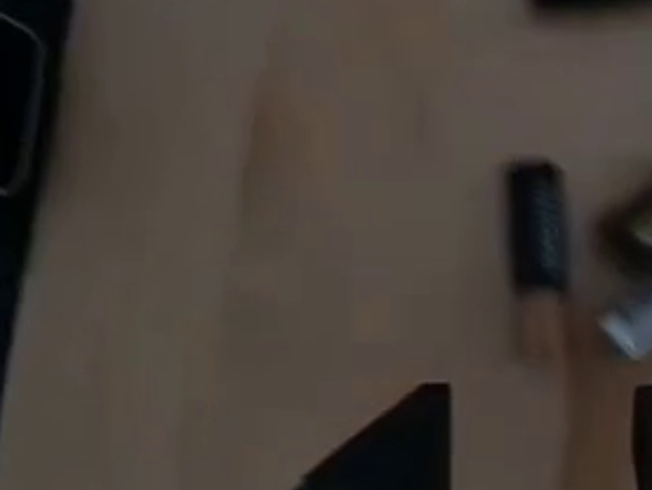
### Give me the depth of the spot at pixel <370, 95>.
19.7 centimeters

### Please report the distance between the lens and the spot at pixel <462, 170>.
18.8 centimeters

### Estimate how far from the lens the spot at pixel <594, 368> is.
17.5 centimeters

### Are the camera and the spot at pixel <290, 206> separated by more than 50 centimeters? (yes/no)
No

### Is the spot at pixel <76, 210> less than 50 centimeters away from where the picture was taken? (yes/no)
Yes

